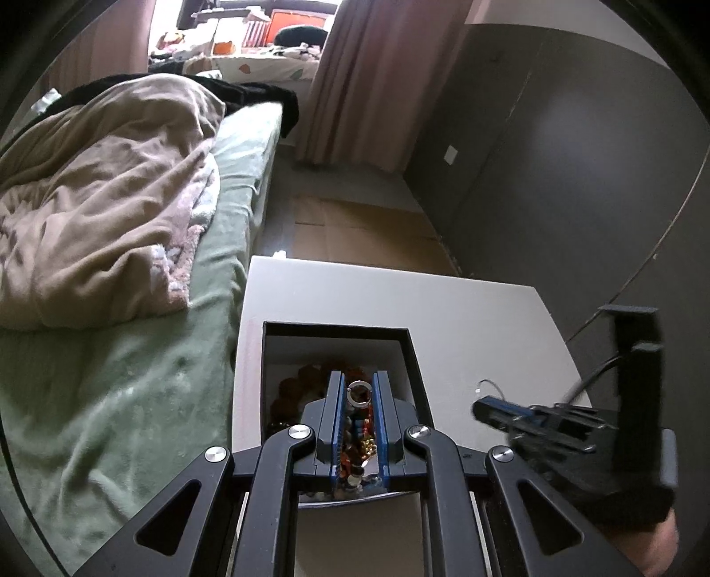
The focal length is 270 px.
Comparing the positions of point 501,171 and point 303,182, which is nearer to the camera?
point 501,171

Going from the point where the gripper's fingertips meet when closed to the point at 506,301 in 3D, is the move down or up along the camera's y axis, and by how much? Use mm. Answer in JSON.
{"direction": "up", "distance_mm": 45}

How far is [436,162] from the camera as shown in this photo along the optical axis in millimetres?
1234

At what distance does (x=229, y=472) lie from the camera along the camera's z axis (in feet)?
0.20

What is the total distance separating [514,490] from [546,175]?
94.2cm

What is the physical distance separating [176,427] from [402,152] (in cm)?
165.1

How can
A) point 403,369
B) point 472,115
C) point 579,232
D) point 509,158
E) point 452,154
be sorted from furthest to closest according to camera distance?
point 452,154, point 472,115, point 509,158, point 579,232, point 403,369

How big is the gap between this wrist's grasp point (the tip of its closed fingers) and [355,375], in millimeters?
74

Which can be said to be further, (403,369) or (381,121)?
(381,121)

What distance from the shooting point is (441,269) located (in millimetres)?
1098

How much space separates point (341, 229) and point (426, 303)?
2.833ft

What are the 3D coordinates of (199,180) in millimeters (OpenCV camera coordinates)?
(-232, -188, 321)

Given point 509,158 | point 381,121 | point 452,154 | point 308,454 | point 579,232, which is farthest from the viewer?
point 381,121

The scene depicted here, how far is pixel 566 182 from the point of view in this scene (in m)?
0.57

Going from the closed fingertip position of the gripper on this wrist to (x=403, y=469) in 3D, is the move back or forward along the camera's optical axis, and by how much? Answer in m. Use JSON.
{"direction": "back", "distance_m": 0.062}

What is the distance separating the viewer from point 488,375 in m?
0.26

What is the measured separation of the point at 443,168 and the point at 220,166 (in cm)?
112.6

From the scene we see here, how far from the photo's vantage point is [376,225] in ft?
3.86

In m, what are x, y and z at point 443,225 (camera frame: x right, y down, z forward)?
(0.413, -0.398, 1.219)

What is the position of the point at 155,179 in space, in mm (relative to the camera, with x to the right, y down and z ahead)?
(-269, -172, 260)

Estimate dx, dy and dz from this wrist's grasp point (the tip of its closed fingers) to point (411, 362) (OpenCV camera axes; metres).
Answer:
(0.038, 0.003, 0.053)

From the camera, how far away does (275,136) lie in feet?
2.26

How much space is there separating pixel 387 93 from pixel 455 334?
141.4cm

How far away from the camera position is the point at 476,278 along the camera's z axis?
1.00 meters

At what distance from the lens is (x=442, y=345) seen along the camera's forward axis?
0.27 m

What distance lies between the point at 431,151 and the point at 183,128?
1.31 m

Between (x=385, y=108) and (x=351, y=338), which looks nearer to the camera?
(x=351, y=338)
